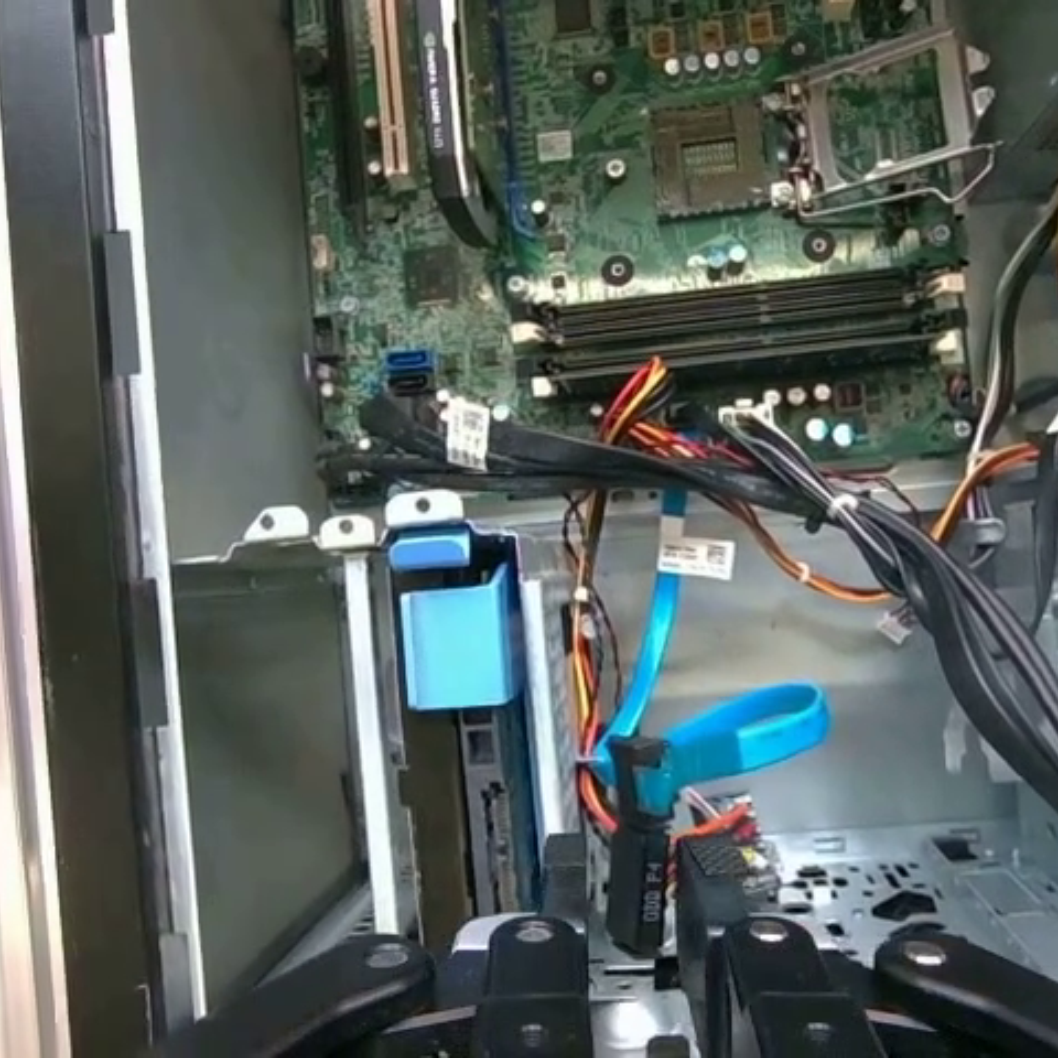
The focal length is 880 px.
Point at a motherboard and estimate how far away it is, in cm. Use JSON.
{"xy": [563, 192], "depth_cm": 33.3}
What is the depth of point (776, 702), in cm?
21.6
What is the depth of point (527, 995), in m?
0.094
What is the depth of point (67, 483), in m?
0.183
